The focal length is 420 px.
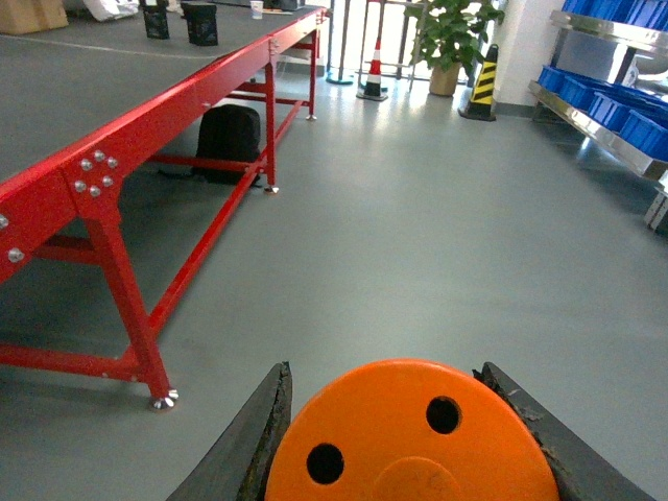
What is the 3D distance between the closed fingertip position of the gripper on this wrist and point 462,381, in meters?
0.034

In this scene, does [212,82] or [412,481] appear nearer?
[412,481]

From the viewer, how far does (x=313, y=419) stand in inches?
2.74

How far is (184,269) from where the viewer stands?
1.513 m

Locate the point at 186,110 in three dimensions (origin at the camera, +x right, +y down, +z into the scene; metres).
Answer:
(-0.405, -0.399, 1.109)

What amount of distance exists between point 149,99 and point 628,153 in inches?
101.61

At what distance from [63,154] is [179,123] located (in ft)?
1.353

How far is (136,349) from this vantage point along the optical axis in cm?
105.6

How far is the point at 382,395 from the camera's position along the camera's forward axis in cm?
6.8

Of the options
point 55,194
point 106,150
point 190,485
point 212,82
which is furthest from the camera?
point 212,82

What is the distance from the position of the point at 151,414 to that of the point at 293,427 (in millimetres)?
1313

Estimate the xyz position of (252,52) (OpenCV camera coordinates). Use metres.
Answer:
(-0.344, -0.825, 1.655)

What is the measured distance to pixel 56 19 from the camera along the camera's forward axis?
1.590m

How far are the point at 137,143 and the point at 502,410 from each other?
0.976 m

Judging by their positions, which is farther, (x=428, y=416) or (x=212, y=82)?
(x=212, y=82)

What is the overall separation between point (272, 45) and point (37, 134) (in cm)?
144.8

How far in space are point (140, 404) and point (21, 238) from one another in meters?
0.781

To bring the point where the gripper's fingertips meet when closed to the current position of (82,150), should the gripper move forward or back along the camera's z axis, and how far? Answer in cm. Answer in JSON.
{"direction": "forward", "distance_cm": 62.2}

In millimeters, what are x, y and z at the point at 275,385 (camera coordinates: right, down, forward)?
(-12, 23, 76)

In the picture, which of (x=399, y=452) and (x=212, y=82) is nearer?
(x=399, y=452)

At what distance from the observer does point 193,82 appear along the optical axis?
114.1 cm

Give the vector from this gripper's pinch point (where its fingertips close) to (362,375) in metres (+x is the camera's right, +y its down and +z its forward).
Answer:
(-0.005, -0.004, -0.032)

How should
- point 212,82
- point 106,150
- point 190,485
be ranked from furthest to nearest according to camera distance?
point 212,82 → point 106,150 → point 190,485

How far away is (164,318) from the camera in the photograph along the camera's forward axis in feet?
4.378

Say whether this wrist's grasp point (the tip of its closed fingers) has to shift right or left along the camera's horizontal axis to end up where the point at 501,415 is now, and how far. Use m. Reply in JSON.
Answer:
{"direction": "right", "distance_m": 0.018}

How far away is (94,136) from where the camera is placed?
0.777 metres

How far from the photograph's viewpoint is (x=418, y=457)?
0.215 feet
